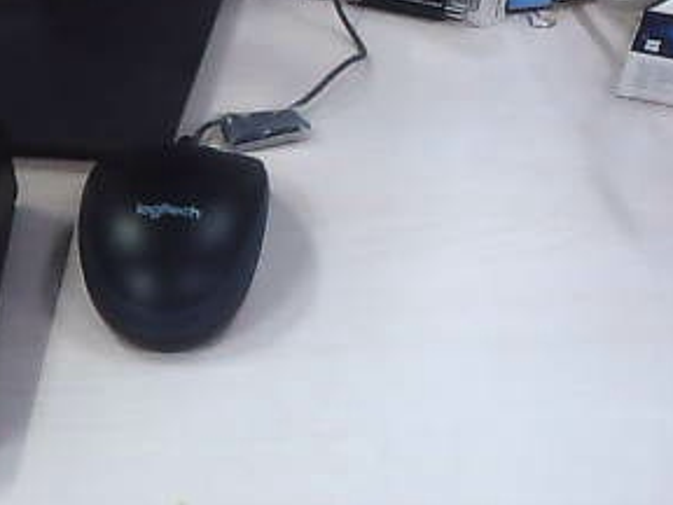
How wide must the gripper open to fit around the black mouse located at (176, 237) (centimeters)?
5.8
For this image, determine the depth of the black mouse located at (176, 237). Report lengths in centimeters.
32.5
